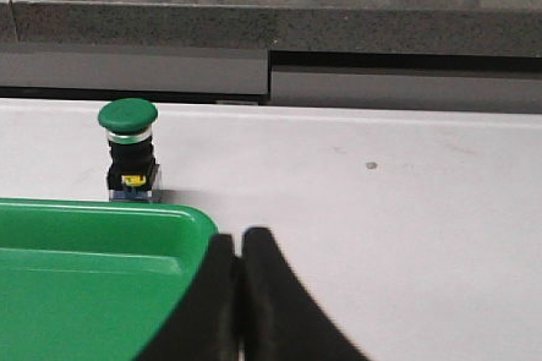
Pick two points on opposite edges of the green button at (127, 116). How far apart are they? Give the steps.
True size: about 3.7 cm
Edges: (98, 116), (157, 116)
Apparent size = 157 - 98 = 59 px
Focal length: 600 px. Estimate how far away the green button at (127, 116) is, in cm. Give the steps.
Depth = focal length * true size / apparent size = 600 * 3.7 / 59 = 37.6 cm
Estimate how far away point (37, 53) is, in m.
0.561
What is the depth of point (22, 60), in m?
0.567
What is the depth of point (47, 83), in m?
0.578
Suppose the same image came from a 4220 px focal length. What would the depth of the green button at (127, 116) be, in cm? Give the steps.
Depth = focal length * true size / apparent size = 4220 * 3.7 / 59 = 264.6 cm
